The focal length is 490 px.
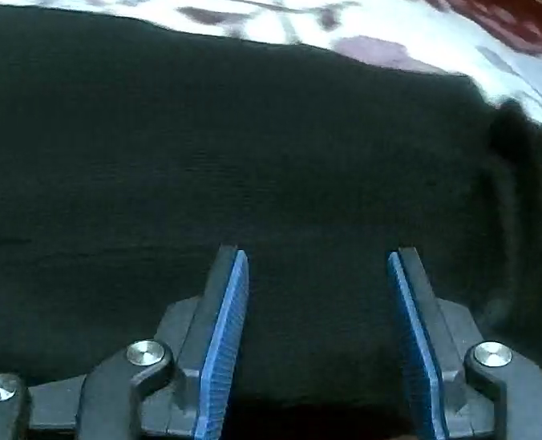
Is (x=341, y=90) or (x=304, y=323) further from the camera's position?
(x=341, y=90)

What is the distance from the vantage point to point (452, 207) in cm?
17.5

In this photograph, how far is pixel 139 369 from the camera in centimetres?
8.0

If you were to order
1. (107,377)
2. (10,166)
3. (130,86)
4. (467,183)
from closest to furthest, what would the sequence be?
1. (107,377)
2. (10,166)
3. (130,86)
4. (467,183)

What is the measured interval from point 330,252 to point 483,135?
8.8 centimetres

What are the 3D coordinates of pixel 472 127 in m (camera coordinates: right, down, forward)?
(0.083, -0.037, 0.189)

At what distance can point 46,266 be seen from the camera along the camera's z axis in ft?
0.423

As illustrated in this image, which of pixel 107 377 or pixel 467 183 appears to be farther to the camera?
pixel 467 183

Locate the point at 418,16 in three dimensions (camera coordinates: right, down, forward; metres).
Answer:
(0.098, -0.134, 0.297)

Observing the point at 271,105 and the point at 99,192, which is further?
the point at 271,105

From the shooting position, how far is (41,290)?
126 millimetres

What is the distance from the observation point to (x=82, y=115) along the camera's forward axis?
14.9cm

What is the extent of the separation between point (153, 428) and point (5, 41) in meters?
0.142

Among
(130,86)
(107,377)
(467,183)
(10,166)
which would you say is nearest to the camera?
(107,377)

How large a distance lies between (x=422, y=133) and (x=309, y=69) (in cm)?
5.1

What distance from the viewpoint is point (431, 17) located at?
304 mm

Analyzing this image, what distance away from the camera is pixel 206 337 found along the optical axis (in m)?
0.089

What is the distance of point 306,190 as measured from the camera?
0.534 ft

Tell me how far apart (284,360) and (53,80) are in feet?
0.374

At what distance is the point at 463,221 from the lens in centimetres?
17.4

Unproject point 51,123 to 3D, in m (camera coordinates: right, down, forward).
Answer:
(-0.071, -0.028, 0.145)
